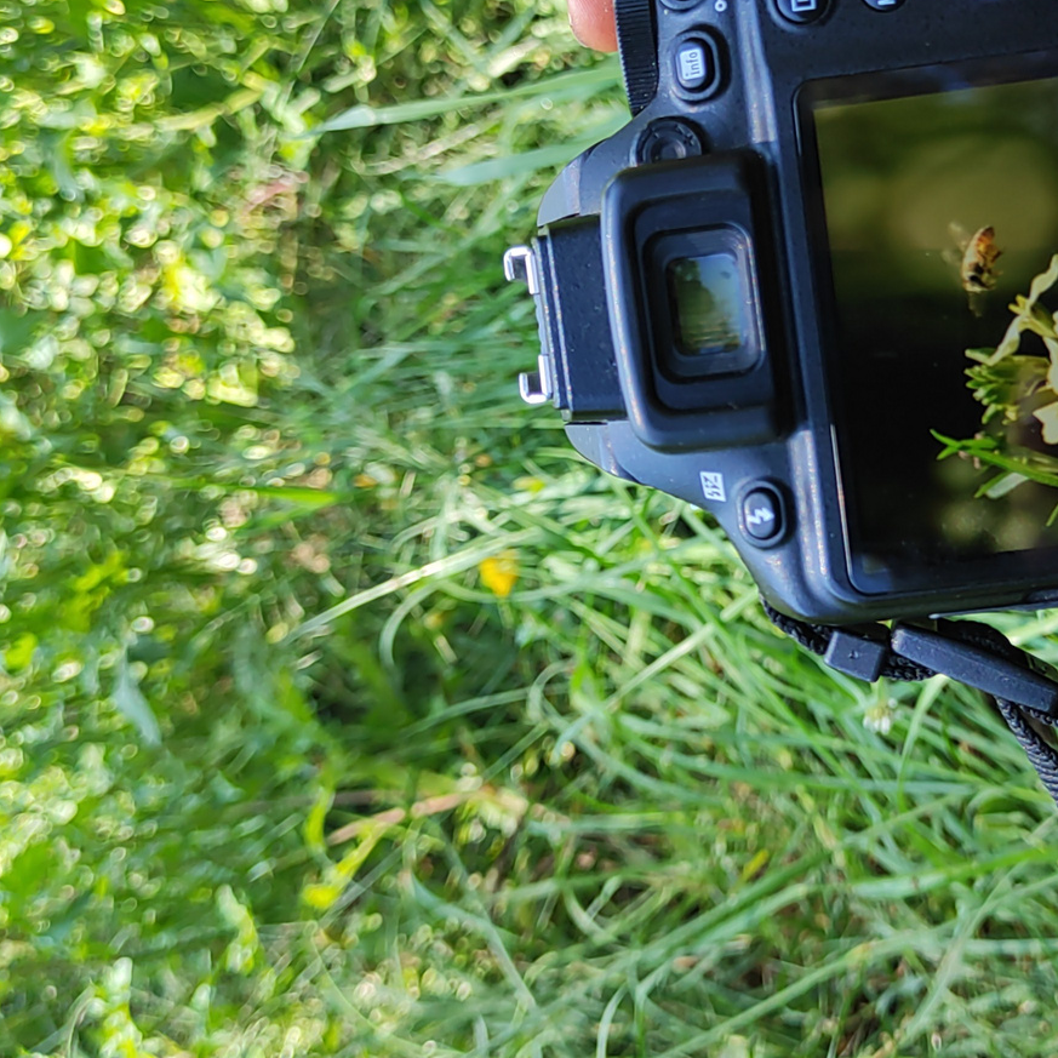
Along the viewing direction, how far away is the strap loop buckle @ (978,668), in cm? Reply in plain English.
The strap loop buckle @ (978,668) is at a depth of 22.3 centimeters.
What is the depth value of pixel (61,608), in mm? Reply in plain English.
From the lens, pixel (61,608) is about 302 millimeters away.
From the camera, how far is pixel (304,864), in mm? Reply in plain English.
The camera is separated from pixel (304,864) by 330 millimeters.
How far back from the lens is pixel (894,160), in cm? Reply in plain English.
The depth of pixel (894,160) is 20.6 centimeters.
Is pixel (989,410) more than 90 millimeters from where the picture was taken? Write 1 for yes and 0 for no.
1
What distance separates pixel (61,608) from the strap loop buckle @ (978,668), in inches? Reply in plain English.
Measured point to point, pixel (61,608) and the strap loop buckle @ (978,668) are 6.5 inches apart.
